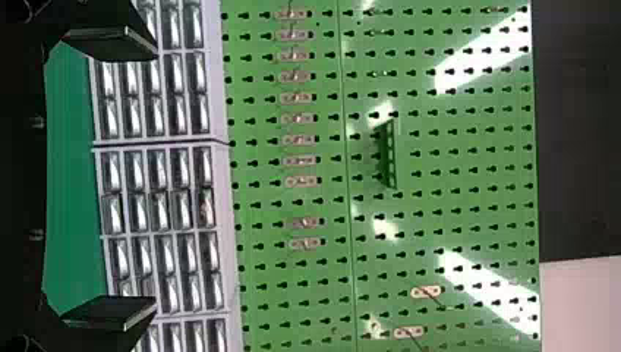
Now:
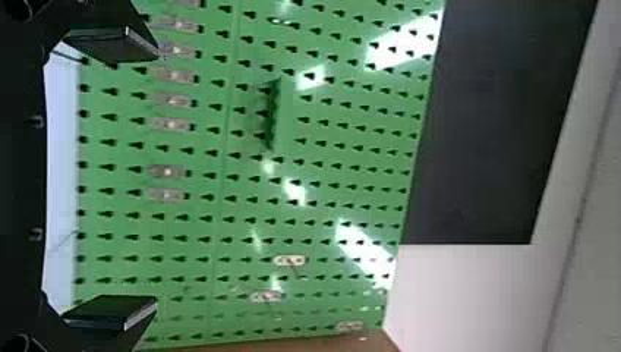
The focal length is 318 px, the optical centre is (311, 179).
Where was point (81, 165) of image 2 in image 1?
[237, 227]
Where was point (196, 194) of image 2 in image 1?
[331, 238]
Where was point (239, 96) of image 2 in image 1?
[354, 145]
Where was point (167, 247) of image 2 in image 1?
[312, 291]
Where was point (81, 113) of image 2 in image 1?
[233, 186]
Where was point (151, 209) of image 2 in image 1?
[294, 257]
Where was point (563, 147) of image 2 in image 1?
out of view
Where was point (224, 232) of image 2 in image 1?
[360, 271]
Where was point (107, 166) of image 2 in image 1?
[256, 225]
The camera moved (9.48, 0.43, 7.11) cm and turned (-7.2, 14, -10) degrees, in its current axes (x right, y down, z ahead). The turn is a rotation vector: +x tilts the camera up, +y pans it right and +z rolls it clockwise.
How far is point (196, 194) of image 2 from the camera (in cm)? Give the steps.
Match in image 1: (331, 238)
Lens distortion: small
Without the rotation = (331, 238) rotated by (7.2, -14, 10) degrees = (246, 194)
Shift in x = 246 − 196 = 50 px
Pixels from centre = 246 − 311 = -65 px
Depth = (focal length × move right − pixels from centre × move ahead) / shift = (318 × 9.48 − (-65) × 7.11) / 50 = (3014.64 − (-462.15)) / 50 = 3476.79 / 50 = 69.5 cm
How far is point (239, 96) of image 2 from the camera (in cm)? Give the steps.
Match in image 1: (354, 145)
Lens distortion: small
Without the rotation = (354, 145) rotated by (7.2, -14, 10) degrees = (285, 105)
Shift in x = 285 − 239 = 46 px
Pixels from centre = 285 − 311 = -26 px
Depth = (focal length × move right − pixels from centre × move ahead) / shift = (318 × 9.48 − (-26) × 7.11) / 46 = (3014.64 − (-184.86)) / 46 = 3199.5 / 46 = 69.6 cm
